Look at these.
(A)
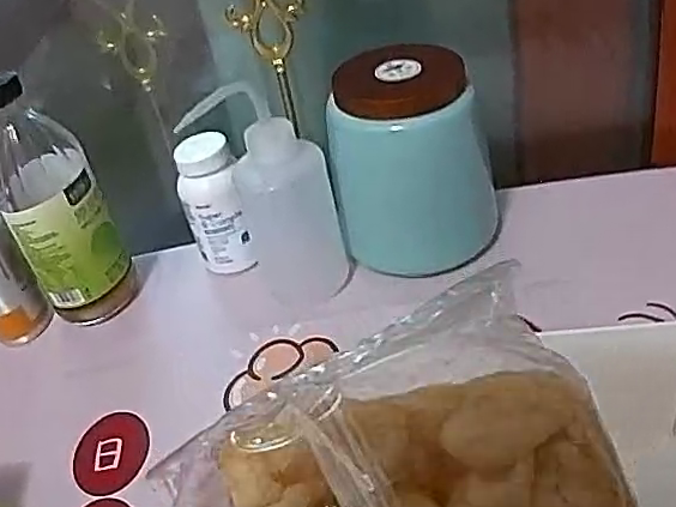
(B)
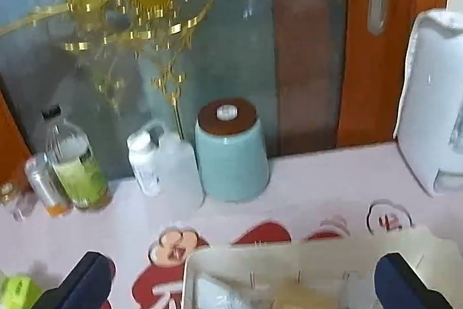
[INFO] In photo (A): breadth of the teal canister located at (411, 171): 104 mm
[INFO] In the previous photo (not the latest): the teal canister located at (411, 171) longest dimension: 159 mm
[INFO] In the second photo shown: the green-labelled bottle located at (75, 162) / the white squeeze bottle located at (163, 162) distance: 143 mm
